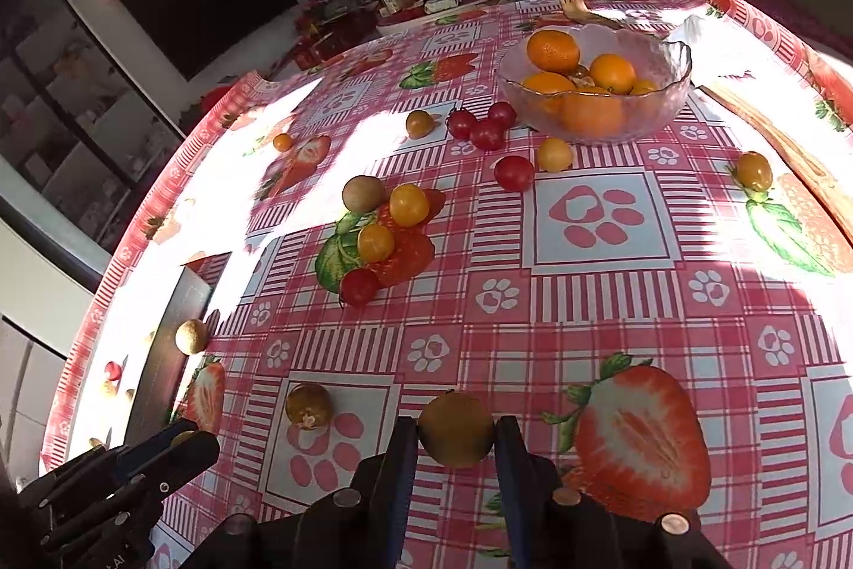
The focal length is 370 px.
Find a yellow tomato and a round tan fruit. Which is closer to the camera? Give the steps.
Yellow tomato: at (408, 202), depth ≈ 18.8 cm
Round tan fruit: at (455, 425), depth ≈ 10.9 cm
Comparison: 10.9 < 18.8
Answer: round tan fruit
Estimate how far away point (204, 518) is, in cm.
16.2
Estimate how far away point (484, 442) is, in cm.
11.1
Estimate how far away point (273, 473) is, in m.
0.161
